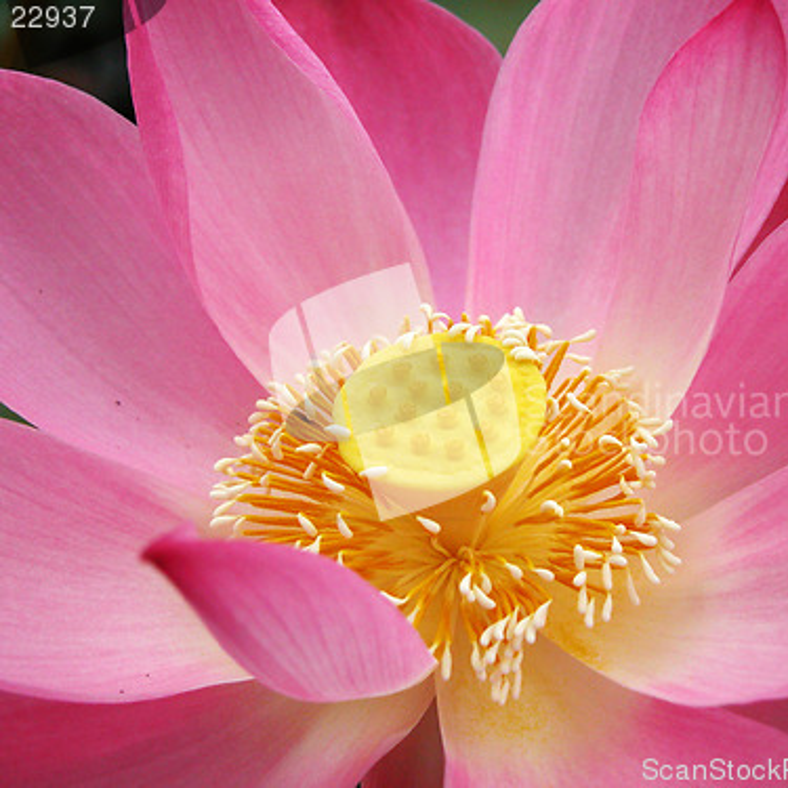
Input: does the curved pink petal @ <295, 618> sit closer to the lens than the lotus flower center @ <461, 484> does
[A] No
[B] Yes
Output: [B]
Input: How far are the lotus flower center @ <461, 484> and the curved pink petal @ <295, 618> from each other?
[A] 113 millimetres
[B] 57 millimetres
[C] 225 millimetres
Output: [B]
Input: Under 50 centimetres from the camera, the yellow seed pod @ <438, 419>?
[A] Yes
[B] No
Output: [A]
